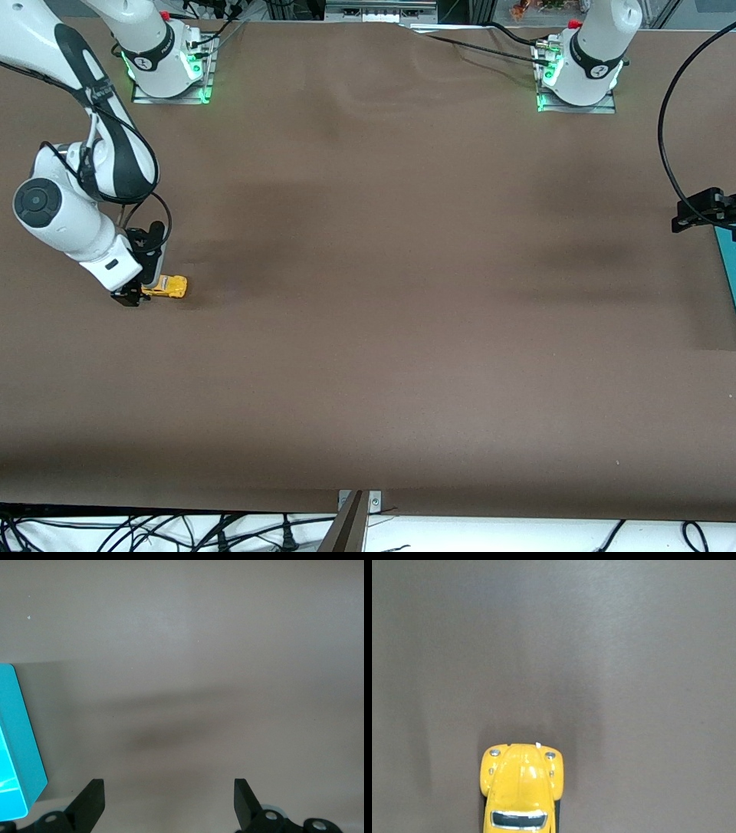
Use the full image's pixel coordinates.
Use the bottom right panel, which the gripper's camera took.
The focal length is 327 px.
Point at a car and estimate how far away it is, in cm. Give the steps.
Position in the image: (518, 831)
Opposite edges: (482, 831), (557, 832)
Size in the image = √((557 − 482)² + (832 − 831)²) = 75 px
Actual size ≈ 3.9 cm
Depth = focal length × actual size ÷ size in the image = 327 × 3.9 ÷ 75 = 17.0 cm
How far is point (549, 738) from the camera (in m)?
0.198
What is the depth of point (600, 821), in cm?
20.3
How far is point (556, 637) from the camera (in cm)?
19.1
